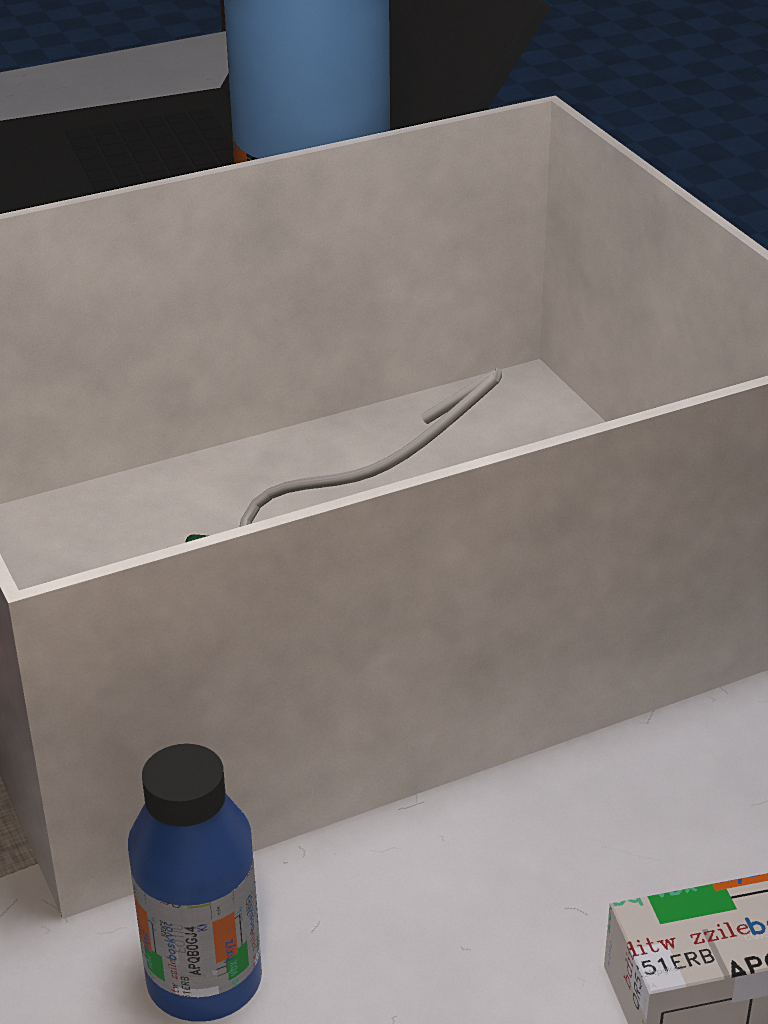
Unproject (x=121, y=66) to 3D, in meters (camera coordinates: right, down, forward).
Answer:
(-0.214, -0.363, 1.488)

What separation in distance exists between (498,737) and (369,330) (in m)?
0.31

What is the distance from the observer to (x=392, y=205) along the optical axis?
3.287 feet

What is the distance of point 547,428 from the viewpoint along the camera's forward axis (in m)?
1.05

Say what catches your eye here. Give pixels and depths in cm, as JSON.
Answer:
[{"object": "bottle", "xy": [194, 888], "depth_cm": 67.5}]

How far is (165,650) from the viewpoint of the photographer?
0.71 metres

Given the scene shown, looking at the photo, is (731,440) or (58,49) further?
(58,49)

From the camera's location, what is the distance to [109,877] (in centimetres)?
76.1

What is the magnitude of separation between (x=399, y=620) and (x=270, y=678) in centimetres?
5.9

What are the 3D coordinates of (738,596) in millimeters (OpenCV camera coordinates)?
(164, 39, 843)

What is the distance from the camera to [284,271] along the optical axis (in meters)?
0.99

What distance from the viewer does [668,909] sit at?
2.338 feet

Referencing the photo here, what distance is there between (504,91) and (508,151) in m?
2.28

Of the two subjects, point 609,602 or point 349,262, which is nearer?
point 609,602

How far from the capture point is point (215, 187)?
94.7cm

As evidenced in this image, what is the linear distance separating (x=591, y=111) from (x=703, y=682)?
7.946 feet

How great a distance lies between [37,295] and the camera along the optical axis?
93.6 centimetres

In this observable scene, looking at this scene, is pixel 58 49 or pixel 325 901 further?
pixel 58 49
